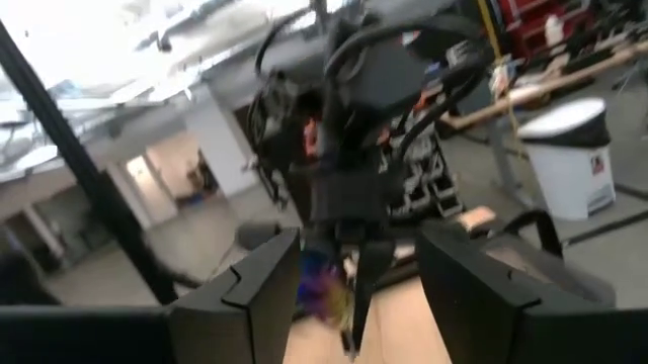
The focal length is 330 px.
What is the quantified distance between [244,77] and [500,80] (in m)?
3.57

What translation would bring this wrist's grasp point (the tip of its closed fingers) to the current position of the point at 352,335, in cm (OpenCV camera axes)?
(1.0, 9.6, 13.8)

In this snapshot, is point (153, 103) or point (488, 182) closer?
point (488, 182)

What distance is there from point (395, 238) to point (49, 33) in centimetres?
438.4

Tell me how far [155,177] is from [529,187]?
4.75 metres

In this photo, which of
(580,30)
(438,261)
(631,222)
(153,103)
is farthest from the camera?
(153,103)

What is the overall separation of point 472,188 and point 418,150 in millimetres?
960

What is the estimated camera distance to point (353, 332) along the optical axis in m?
0.25

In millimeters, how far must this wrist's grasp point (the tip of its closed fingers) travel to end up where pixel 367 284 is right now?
156

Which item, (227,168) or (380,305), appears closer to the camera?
(380,305)

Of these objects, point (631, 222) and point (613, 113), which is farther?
point (613, 113)

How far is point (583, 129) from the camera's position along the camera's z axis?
1726 mm

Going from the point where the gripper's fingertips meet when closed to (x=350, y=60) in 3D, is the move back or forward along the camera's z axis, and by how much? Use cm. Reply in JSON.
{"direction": "forward", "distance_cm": 10.9}

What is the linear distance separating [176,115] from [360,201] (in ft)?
16.90

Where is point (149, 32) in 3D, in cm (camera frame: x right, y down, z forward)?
(-206.1, -177.7, 379.3)

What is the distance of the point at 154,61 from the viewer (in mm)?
4105

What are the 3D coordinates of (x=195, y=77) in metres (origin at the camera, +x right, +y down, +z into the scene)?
(-1.853, -1.535, 4.659)

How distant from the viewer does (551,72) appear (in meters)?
2.16

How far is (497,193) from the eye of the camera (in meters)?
2.60

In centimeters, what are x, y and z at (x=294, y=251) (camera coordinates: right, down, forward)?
(-0.9, 1.9, 9.1)

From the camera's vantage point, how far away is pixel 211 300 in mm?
60

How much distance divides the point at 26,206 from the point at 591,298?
18.485 ft

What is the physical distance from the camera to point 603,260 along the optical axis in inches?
63.14

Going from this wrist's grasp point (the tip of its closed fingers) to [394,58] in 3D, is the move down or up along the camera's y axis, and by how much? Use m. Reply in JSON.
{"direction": "up", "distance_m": 0.105}

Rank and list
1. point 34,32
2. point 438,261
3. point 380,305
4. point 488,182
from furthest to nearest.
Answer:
point 34,32 → point 488,182 → point 380,305 → point 438,261

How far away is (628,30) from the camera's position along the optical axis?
2.08 metres

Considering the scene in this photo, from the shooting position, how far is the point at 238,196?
5.14 metres
